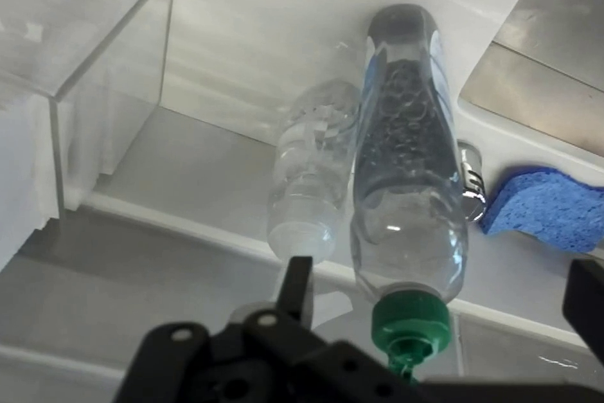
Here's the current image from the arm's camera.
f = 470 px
Question: In this frame rotated by 180 degrees, is the blue sponge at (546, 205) to the right or left of the bottle at (409, 231)? Format: JSON
Answer: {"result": "left"}

Question: Towing the bottle at (409, 231) and the blue sponge away from the lens together, is the bottle at (409, 231) the trailing one? Format: JSON
Answer: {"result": "yes"}

Question: Starting above the green cap at (409, 317), does the gripper need to move right in the image to reach the blue sponge? Format: JSON
Answer: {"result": "yes"}

Question: Is the green cap at (409, 317) less likely than the blue sponge to fit entirely within the robot hand? Format: JSON
Answer: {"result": "no"}

Question: If pixel rows were numbered from the bottom of the photo upward, which of the blue sponge or the green cap at (409, 317) would sit on a higher-numbered row? Format: JSON
Answer: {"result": "the blue sponge"}

Question: If this photo were flipped top-to-bottom, on which side of centre would the bottle at (409, 231) be: right or left? Format: JSON
Answer: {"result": "right"}

